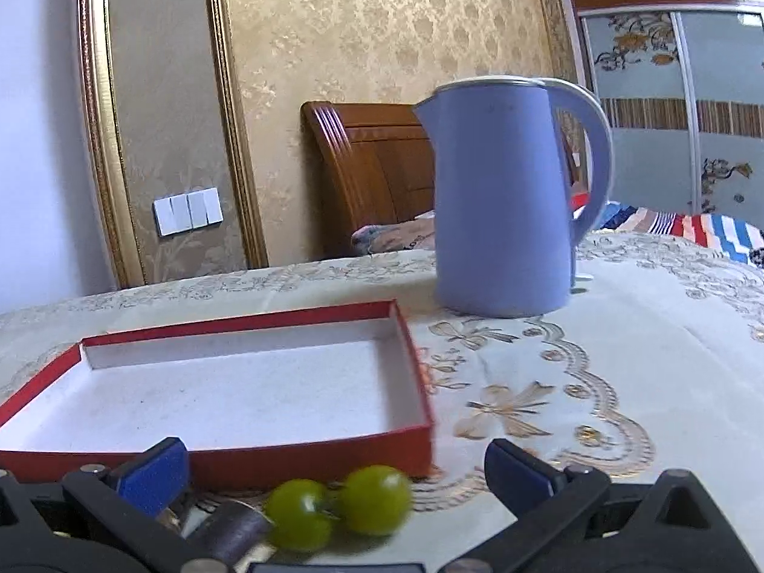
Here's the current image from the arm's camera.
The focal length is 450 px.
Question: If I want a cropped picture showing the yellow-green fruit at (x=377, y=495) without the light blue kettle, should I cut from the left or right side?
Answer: right

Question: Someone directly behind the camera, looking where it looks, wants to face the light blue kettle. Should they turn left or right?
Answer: right

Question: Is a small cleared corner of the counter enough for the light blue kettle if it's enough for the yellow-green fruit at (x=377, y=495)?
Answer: no

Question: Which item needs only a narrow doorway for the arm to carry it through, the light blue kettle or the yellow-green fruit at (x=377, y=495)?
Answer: the yellow-green fruit

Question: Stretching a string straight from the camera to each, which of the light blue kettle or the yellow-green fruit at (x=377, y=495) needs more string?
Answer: the light blue kettle

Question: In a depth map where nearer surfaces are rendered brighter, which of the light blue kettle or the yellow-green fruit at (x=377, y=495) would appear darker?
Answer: the light blue kettle

